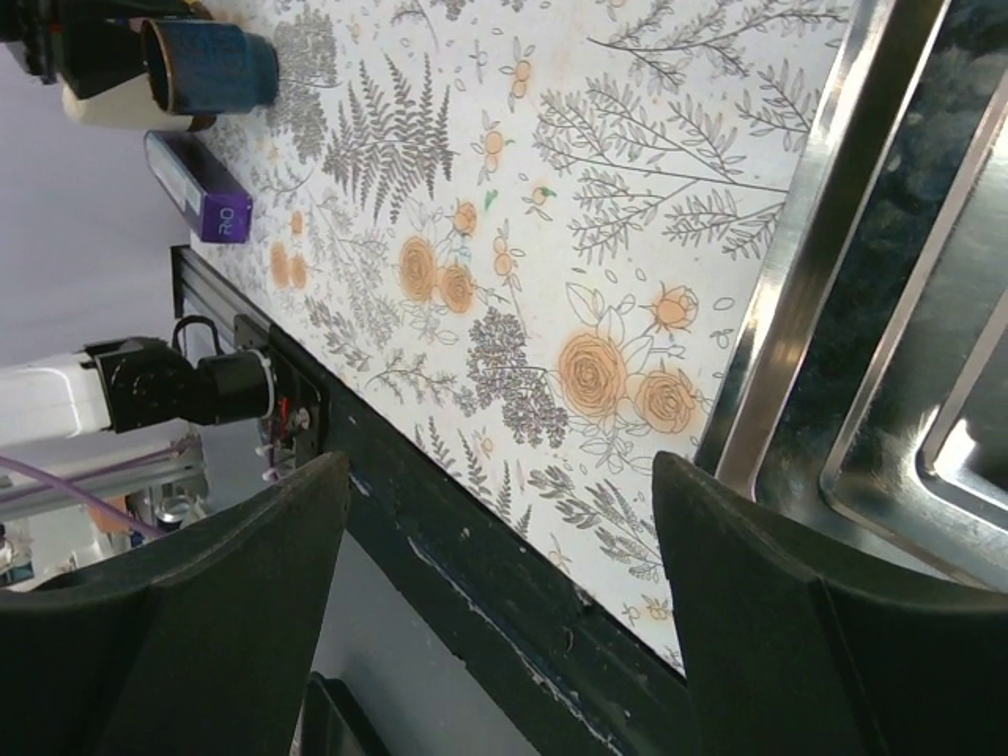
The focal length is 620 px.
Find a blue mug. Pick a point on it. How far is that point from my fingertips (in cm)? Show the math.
Where the fingertips would meet: pixel (498, 464), depth: about 14.9 cm
Blue mug: pixel (208, 70), depth: about 44.4 cm
Ahead = object depth - fingertip depth = 44.4 - 14.9 = 29.5 cm
Right of the fingertips: about -21.3 cm
Down from the fingertips: about -24.7 cm
Distance = sqrt(ahead^2 + right^2 + down^2) = sqrt(29.5^2 + (-21.3)^2 + (-24.7)^2) = 44.0 cm
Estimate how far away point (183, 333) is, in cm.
80.0
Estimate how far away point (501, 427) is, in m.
0.342
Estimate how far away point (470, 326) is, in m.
0.349
